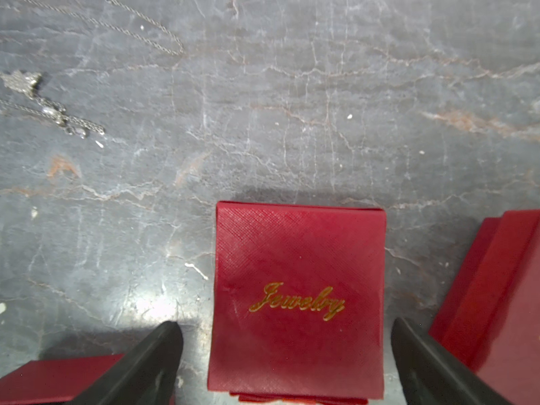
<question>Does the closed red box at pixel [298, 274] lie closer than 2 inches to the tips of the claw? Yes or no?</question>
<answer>yes</answer>
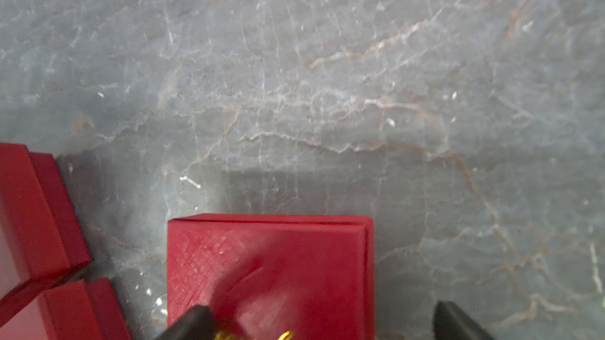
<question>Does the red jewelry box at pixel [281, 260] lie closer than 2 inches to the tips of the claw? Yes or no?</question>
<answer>yes</answer>
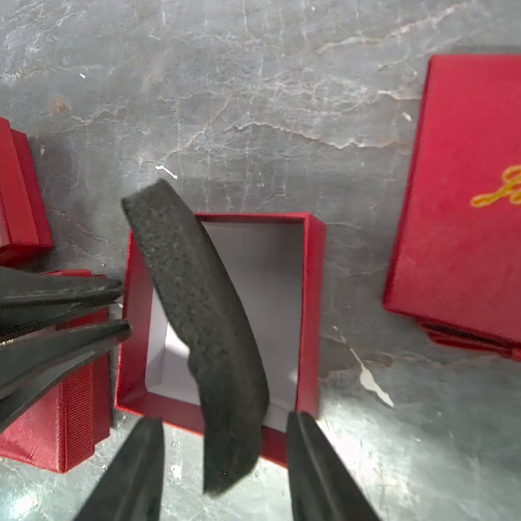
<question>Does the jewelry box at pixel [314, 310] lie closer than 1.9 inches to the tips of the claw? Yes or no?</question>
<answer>no</answer>
